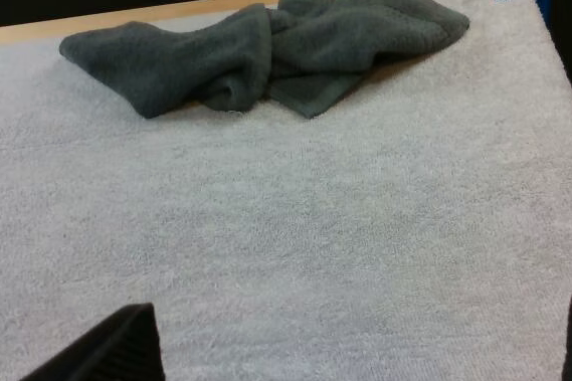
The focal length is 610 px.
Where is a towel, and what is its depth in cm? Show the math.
Location: (325, 38)
Edges: (116, 91), (466, 18)
Apparent size = √((466 - 116)² + (91 - 18)²) = 358 px
True size ≈ 32.8 cm
Distance from the camera = focal length · true size / apparent size = 610 · 32.8 / 358 = 55.9 cm
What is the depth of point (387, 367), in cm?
34.7
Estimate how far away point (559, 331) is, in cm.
34.7
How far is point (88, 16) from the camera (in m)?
0.702
